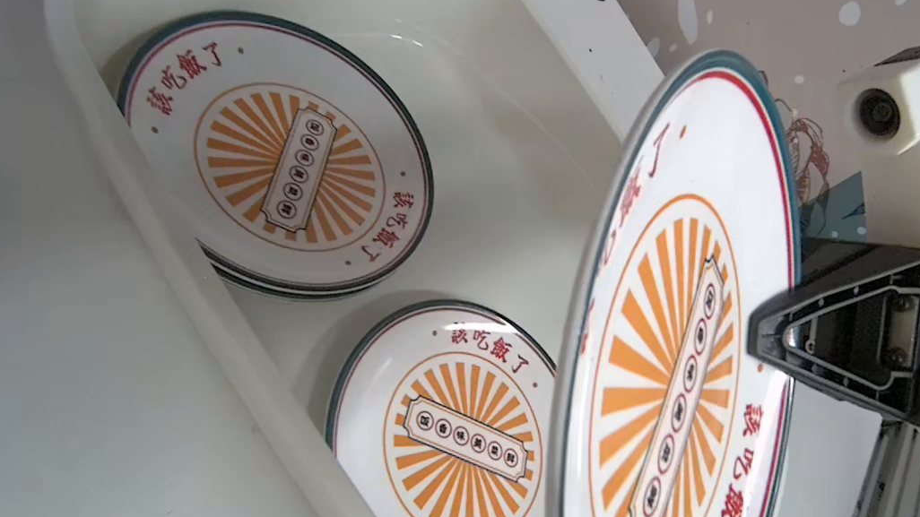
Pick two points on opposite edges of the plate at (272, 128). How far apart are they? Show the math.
Physical size: about 18.1 cm
Edge pixels: (202, 14), (371, 285)
Size in pixels = sqrt((371 - 202)^2 + (285 - 14)^2) = 319 px
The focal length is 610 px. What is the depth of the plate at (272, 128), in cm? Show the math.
Distance from the camera = focal length * physical size / size in pixels = 610 * 18.1 / 319 = 34.6 cm
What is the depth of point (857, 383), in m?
0.250
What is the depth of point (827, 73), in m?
0.717
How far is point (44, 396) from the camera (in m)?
0.271
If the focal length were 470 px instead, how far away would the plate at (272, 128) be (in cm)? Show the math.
Distance from the camera = focal length * physical size / size in pixels = 470 * 18.1 / 319 = 26.7 cm
